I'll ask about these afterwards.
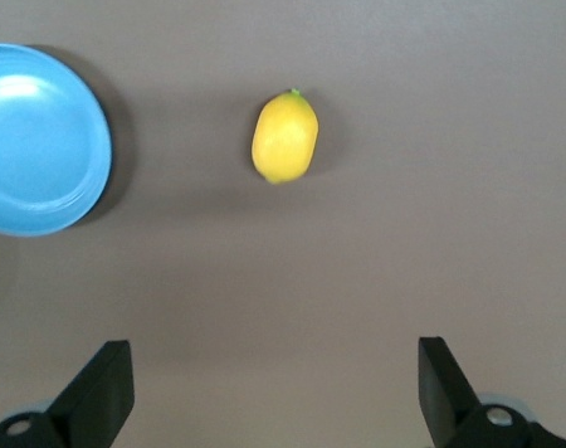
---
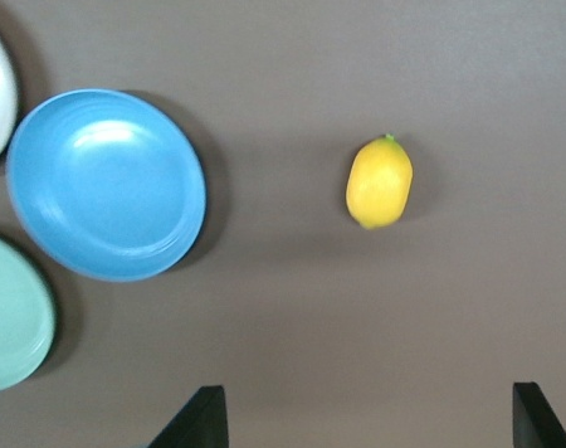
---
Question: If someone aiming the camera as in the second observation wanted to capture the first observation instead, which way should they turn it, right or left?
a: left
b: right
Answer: b: right

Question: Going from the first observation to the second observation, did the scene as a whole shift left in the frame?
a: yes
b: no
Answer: b: no

